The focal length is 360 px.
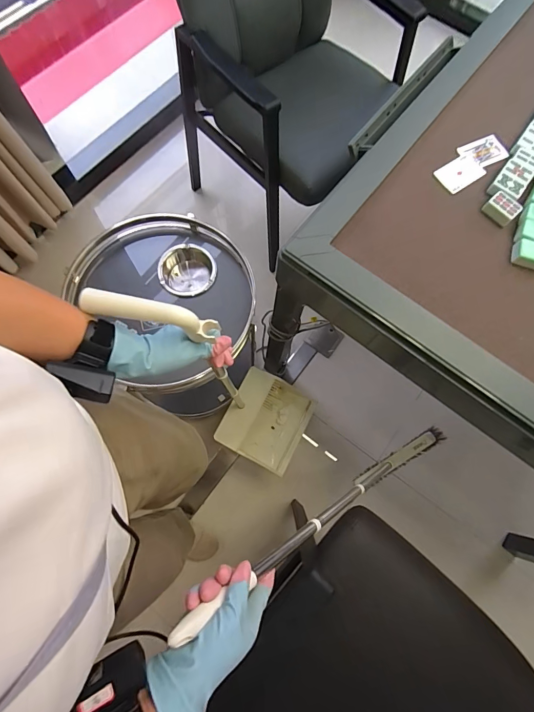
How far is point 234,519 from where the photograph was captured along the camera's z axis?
48.05 inches

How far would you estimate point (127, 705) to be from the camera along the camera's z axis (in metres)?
0.32

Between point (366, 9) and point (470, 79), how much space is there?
0.56 m

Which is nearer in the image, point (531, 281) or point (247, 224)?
point (531, 281)

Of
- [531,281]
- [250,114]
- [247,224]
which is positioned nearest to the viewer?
[531,281]

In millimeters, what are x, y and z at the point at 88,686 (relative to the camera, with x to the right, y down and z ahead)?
(-152, 283, 308)

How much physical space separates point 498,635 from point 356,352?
0.92m

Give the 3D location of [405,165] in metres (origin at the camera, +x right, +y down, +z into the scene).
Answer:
(0.269, -0.371, 0.700)

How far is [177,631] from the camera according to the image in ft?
1.16

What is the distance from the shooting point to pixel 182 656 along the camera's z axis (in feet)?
1.15

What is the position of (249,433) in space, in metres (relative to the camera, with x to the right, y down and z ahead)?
(-0.054, 0.245, 1.132)

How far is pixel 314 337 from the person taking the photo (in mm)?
1464

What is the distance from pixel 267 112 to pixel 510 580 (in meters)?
1.60

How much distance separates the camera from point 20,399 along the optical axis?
232mm

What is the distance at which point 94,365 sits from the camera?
40.7 cm

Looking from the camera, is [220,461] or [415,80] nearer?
[415,80]

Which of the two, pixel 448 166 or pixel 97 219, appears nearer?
pixel 448 166

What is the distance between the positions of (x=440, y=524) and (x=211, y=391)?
94.9cm

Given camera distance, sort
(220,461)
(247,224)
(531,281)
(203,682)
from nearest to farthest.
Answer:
1. (203,682)
2. (531,281)
3. (220,461)
4. (247,224)

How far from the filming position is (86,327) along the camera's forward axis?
0.41 meters

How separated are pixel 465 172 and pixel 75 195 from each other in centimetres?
148.0

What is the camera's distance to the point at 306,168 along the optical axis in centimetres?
140.9

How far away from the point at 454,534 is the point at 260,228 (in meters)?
1.91
